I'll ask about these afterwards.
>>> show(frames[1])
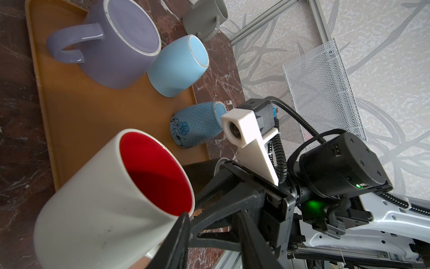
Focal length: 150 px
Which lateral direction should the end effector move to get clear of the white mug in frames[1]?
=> right
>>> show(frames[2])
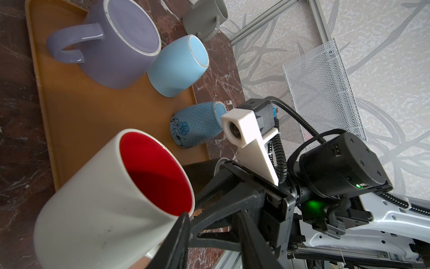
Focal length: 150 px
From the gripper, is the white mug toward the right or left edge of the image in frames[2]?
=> left
